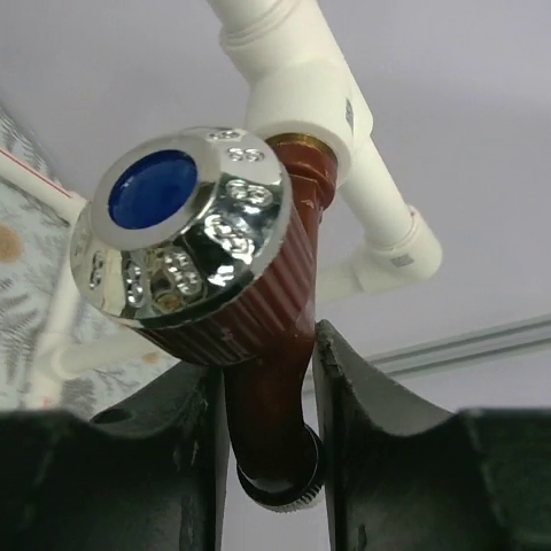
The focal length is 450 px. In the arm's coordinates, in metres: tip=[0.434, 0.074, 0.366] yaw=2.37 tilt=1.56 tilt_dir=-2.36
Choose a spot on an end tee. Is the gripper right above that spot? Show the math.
End tee: at (300, 108)
Spot straight below the gripper: left of the image
Error right in the image ≈ -0.043 m (measured in the arm's xy plane; from this camera angle, the point appears right of the landing spot)
Error up in the image ≈ 0.045 m
Image right, in the arm's axes = (cos(yaw), sin(yaw)) = (cos(2.37), sin(2.37)) = (-0.717, 0.697)
Image up, in the arm's axes = (-sin(yaw), cos(yaw)) = (-0.697, -0.717)
Move = error right × image right + error up × image up = -0.043 × (-0.717, 0.697) + 0.045 × (-0.697, -0.717) = (-0.001, -0.062) m
New position = tip + move = (0.434, 0.074) + (-0.001, -0.062) = (0.433, 0.012) m
Length of the move = √((-0.001)² + (-0.062)²) = 0.062 m
Lined up (within 0.02 m)? 0.062 ≥ 0.02, so no
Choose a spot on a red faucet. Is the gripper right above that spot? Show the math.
Red faucet: at (260, 328)
Spot straight below the gripper: left of the image
Error right in the image ≈ -0.049 m (measured in the arm's xy plane; from this camera angle, the point appears right of the landing spot)
Error up in the image ≈ -0.033 m
Image right, in the arm's axes = (cos(yaw), sin(yaw)) = (cos(2.37), sin(2.37)) = (-0.717, 0.697)
Image up, in the arm's axes = (-sin(yaw), cos(yaw)) = (-0.697, -0.717)
Move = error right × image right + error up × image up = -0.049 × (-0.717, 0.697) + (-0.033) × (-0.697, -0.717) = (0.058, -0.010) m
New position = tip + move = (0.434, 0.074) + (0.058, -0.010) = (0.492, 0.064) m
Length of the move = √(0.058² + (-0.010)²) = 0.059 m
Lined up (within 0.02 m)? 0.059 ≥ 0.02, so no
